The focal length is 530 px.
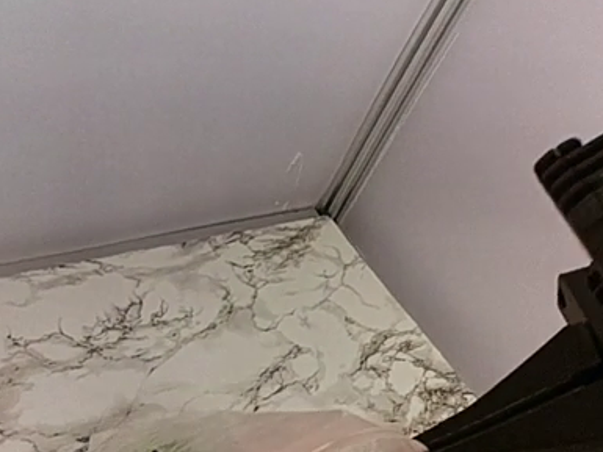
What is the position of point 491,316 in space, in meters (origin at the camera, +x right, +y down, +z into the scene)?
(0.236, 0.115, 0.627)

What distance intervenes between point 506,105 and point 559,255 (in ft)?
0.61

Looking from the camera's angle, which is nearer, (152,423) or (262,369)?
(152,423)

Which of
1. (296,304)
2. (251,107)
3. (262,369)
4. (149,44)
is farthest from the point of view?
(296,304)

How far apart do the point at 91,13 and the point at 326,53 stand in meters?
0.27

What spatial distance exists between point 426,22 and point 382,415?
46.6 cm

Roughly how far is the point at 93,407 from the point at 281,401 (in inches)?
7.32

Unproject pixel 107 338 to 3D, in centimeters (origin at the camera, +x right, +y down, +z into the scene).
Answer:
(-19.2, 10.9, 49.1)

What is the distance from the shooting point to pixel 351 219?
0.79 meters

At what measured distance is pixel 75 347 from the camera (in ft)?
1.54

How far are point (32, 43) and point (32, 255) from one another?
240 millimetres

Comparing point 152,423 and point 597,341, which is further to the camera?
point 152,423

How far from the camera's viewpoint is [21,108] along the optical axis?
413 mm

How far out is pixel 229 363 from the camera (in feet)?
1.72

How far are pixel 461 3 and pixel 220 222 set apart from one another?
16.14 inches

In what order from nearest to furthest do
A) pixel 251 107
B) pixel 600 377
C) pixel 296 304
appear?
1. pixel 600 377
2. pixel 251 107
3. pixel 296 304

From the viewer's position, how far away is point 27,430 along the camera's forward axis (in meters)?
0.39

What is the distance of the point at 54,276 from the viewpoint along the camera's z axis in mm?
516

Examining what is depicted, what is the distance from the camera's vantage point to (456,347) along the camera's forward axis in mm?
673

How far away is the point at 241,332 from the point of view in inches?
22.05

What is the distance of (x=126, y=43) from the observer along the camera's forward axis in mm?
429

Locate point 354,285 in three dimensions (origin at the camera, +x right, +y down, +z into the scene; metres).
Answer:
(0.068, 0.077, 0.679)
